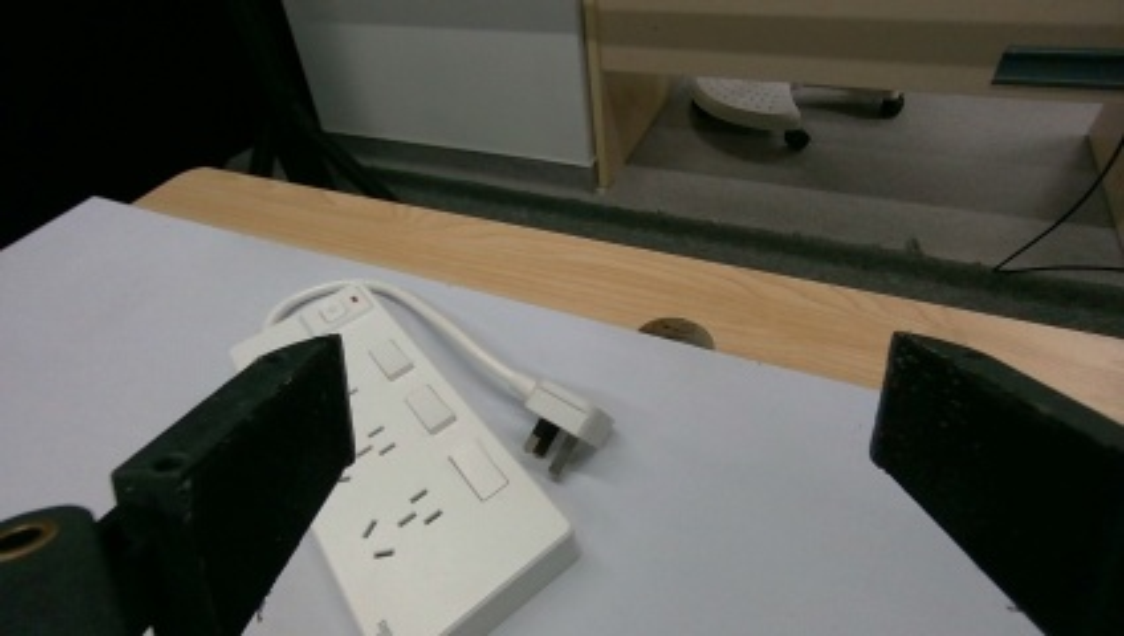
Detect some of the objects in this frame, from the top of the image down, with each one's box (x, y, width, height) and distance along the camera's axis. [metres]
1. wooden desk: [583, 0, 541, 186], 1.088 m
2. office chair base: [692, 77, 119, 74], 1.655 m
3. wooden desk: [138, 170, 986, 251], 0.346 m
4. white power strip: [233, 286, 345, 350], 0.235 m

